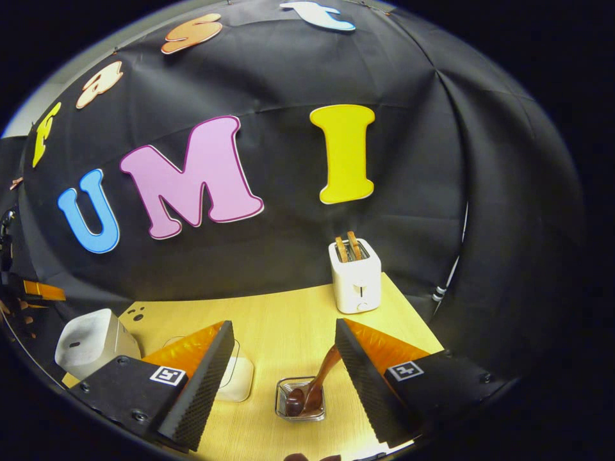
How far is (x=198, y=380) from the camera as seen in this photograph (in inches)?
2.35

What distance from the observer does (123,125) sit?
31.9cm

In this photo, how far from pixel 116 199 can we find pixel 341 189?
0.667 meters

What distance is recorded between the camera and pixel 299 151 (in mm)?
478

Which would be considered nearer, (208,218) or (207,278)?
(208,218)

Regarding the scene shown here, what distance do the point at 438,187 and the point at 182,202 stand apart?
0.735 m

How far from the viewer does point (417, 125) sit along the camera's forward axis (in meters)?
0.453

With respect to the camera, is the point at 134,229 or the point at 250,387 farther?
the point at 134,229

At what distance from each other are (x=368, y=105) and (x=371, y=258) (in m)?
0.457

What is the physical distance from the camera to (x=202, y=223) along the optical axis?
20.19 inches

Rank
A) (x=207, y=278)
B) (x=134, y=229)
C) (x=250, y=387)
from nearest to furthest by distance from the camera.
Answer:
(x=250, y=387) → (x=134, y=229) → (x=207, y=278)

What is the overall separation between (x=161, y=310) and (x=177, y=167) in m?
0.659

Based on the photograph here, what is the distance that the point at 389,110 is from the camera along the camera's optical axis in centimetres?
43.8

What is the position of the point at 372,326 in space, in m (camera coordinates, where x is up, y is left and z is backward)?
(-0.274, -0.177, -0.458)

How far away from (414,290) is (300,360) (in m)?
0.509

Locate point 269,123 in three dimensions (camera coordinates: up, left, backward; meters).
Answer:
(0.297, 0.082, -0.433)

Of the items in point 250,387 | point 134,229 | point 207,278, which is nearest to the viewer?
point 250,387

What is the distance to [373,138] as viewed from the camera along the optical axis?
1.590 ft

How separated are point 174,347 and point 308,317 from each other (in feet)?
1.655

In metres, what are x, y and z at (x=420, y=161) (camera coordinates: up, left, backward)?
(0.228, -0.338, -0.504)

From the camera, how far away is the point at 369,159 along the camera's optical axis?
1.699 ft

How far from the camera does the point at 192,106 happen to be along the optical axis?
365 mm

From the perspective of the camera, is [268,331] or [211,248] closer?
[268,331]
